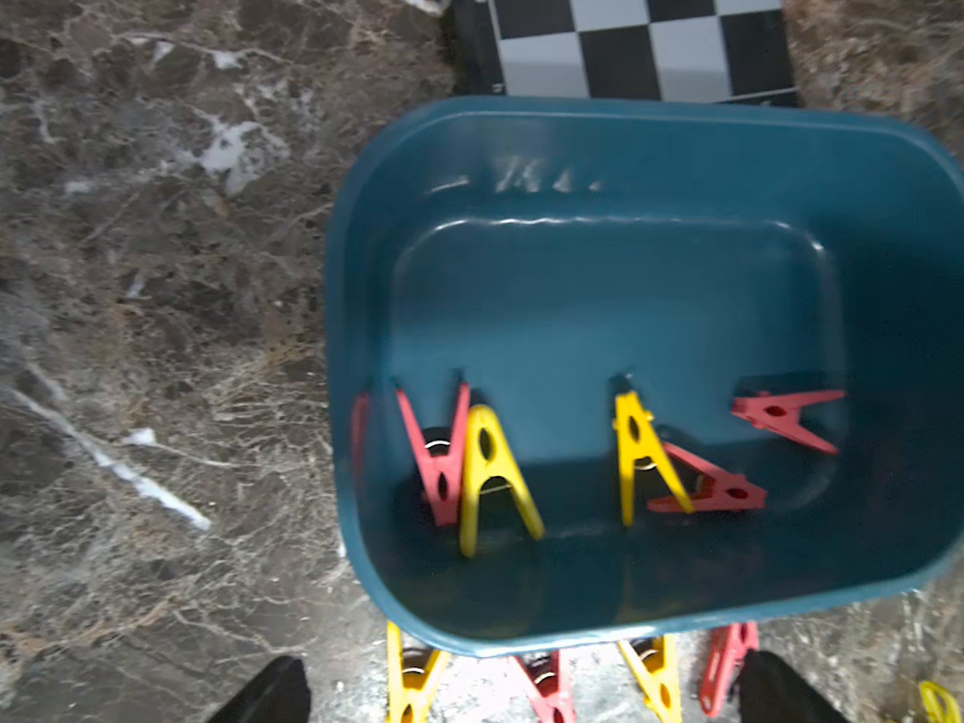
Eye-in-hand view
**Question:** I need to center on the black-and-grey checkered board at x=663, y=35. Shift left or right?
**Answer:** right

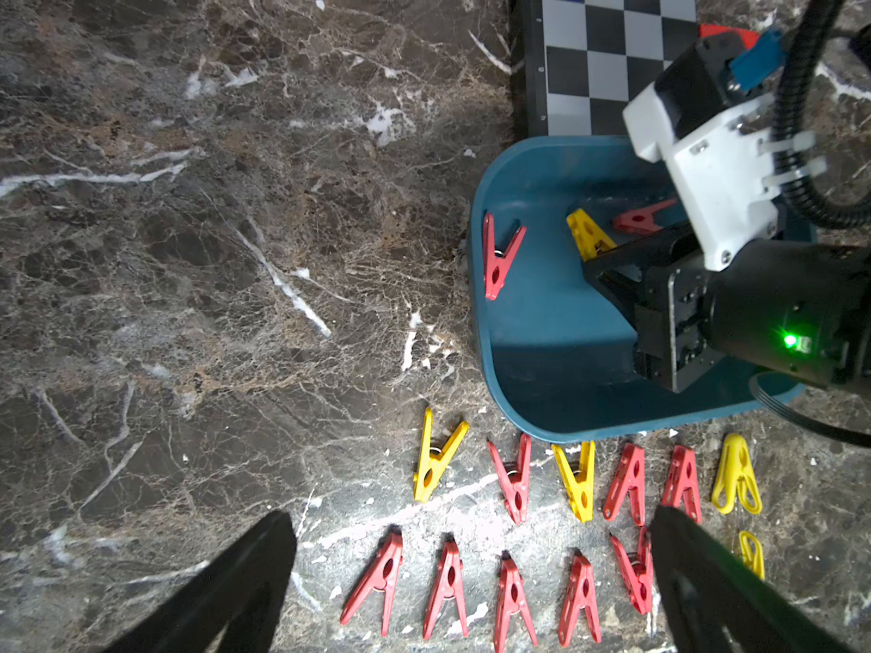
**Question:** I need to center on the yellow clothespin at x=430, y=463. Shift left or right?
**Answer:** left

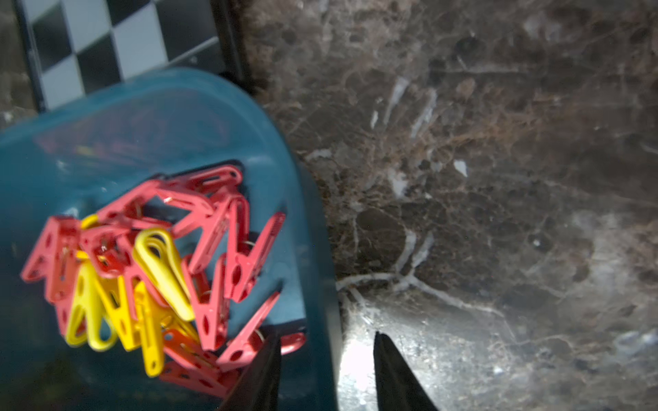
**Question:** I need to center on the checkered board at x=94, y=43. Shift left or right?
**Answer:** left

